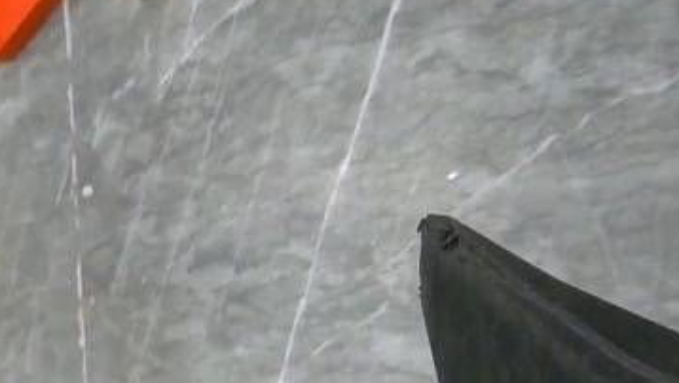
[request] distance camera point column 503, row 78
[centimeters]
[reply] 37.2
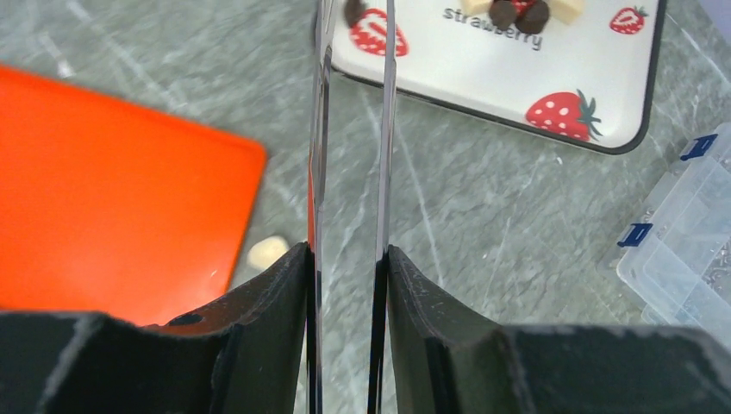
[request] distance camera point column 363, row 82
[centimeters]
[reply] 34.2
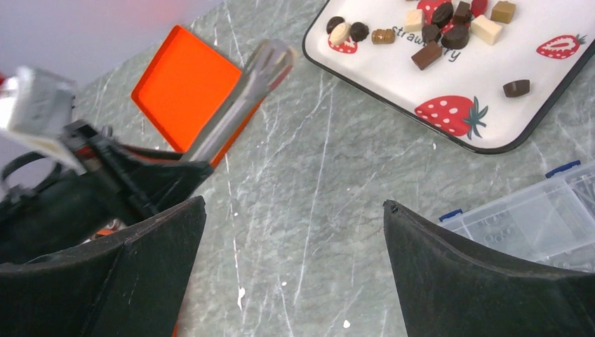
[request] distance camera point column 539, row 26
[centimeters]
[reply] 36.9
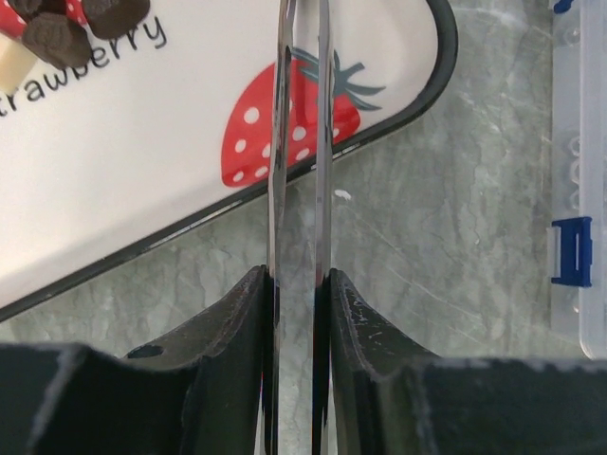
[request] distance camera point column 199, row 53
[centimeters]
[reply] 20.6
